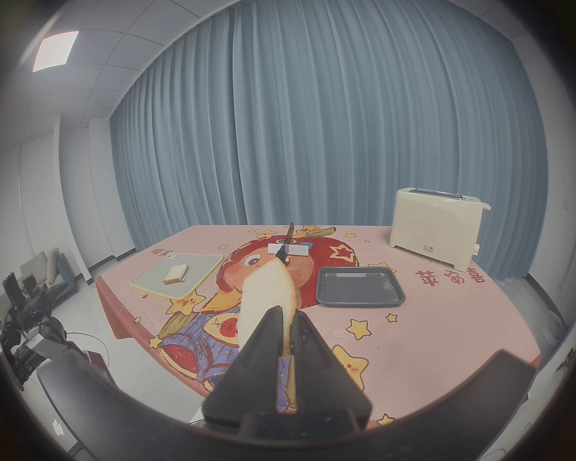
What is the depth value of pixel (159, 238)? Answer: By my estimate, pixel (159, 238) is 192.8 cm from the camera.
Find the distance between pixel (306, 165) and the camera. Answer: From the viewpoint of this photo, pixel (306, 165) is 101.4 cm away.
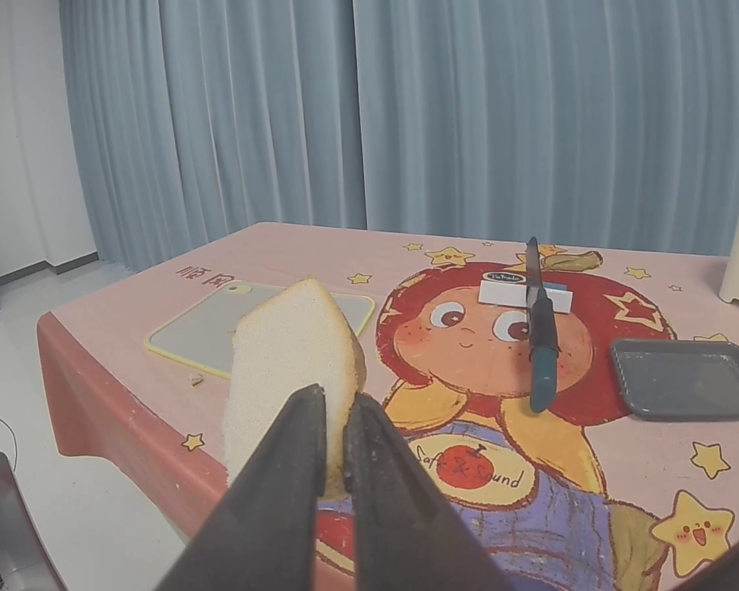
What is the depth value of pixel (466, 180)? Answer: By my estimate, pixel (466, 180) is 110.1 cm from the camera.
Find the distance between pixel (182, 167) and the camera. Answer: From the viewpoint of this photo, pixel (182, 167) is 170.5 cm away.
